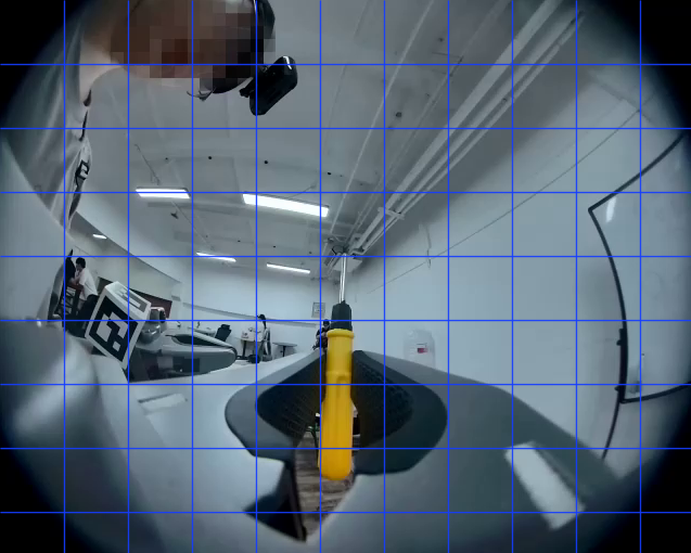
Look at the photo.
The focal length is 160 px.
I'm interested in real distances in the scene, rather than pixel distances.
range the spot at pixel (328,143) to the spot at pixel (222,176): 1.9 m.
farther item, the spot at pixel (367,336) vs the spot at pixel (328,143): The spot at pixel (367,336).
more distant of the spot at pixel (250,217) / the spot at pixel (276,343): The spot at pixel (276,343).
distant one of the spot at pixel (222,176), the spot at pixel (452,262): The spot at pixel (222,176).
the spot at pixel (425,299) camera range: 1.8 m.
